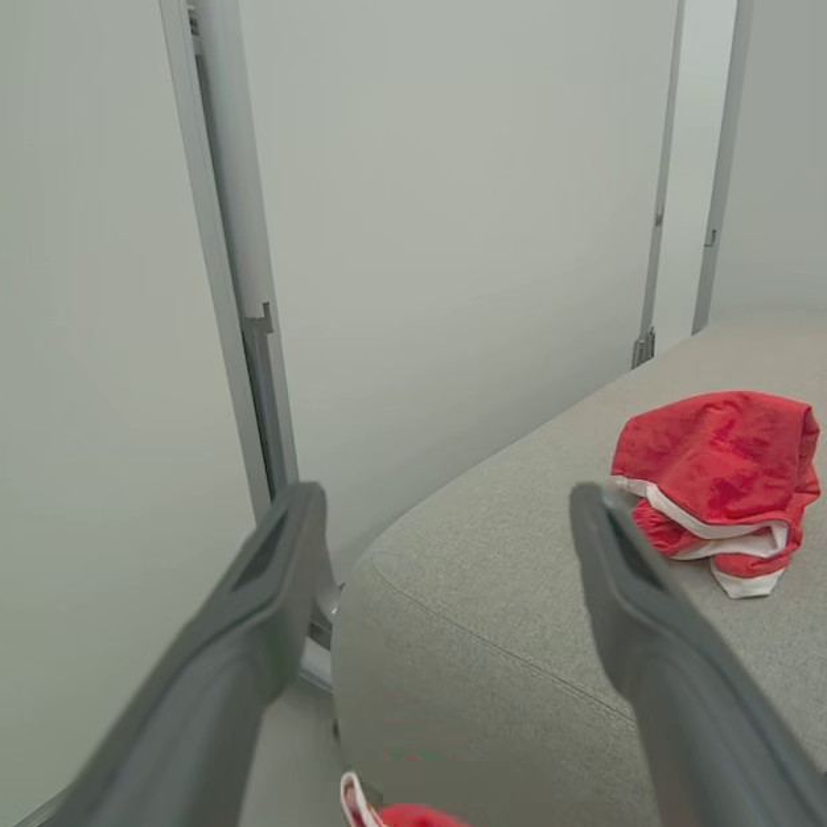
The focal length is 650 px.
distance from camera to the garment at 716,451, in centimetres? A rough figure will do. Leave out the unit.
48

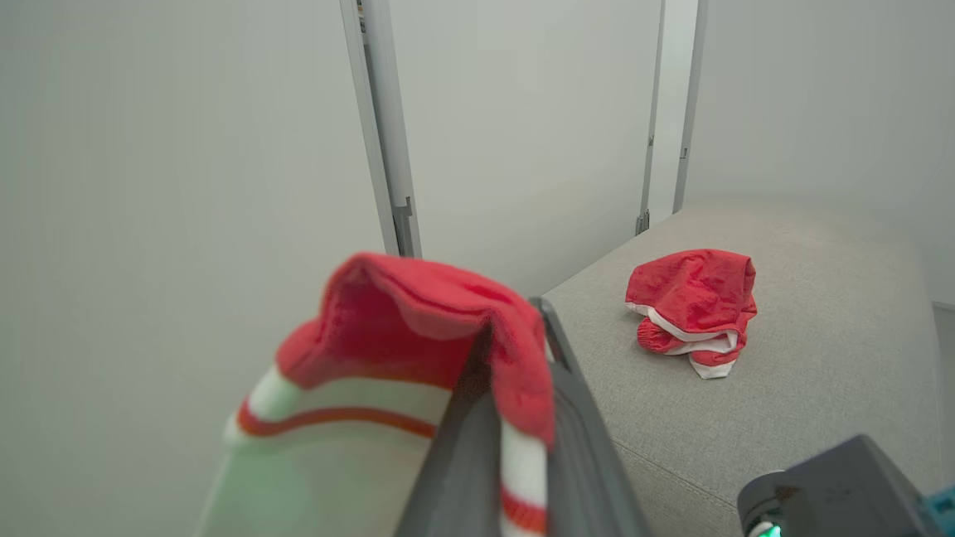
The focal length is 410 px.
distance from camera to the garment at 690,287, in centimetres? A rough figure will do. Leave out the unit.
47

